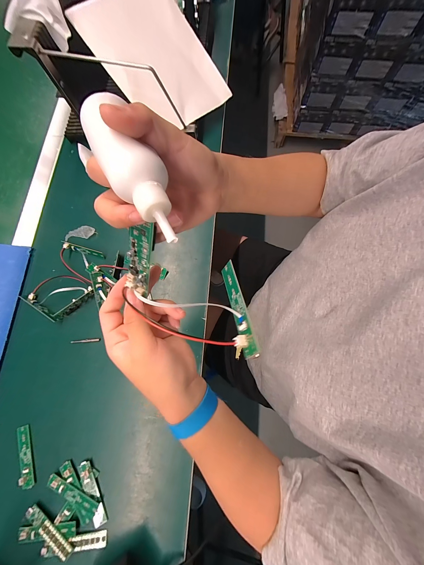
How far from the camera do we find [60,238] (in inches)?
16.39

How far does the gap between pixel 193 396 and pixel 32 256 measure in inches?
16.52

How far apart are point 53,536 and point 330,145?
1776mm

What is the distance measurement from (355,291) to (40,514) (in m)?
0.53

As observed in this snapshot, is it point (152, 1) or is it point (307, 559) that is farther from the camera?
point (152, 1)

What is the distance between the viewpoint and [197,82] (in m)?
0.43

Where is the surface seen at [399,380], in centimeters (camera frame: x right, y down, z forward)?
(15.9, 8.4, 18.2)

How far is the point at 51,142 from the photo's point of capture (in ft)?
1.56

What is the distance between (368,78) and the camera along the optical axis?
3.055 ft

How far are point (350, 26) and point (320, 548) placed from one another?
4.546 feet

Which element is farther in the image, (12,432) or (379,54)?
(379,54)

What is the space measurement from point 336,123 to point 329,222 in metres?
1.23

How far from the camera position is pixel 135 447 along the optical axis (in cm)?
33.3

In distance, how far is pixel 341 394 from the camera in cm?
20.5

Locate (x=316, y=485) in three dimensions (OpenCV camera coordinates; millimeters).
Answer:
(104, 202, 214)

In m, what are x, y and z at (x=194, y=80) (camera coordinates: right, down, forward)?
(-0.035, -0.402, 0.427)

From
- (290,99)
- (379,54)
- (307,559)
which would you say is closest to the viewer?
(307,559)

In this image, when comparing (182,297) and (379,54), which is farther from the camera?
(379,54)

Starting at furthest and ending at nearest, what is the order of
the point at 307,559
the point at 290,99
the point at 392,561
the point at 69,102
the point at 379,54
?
the point at 290,99
the point at 379,54
the point at 69,102
the point at 307,559
the point at 392,561

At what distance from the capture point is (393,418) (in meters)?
0.17

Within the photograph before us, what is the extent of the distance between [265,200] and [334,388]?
0.688 feet

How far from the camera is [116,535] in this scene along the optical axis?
31.1cm

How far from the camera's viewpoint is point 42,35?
1.045ft
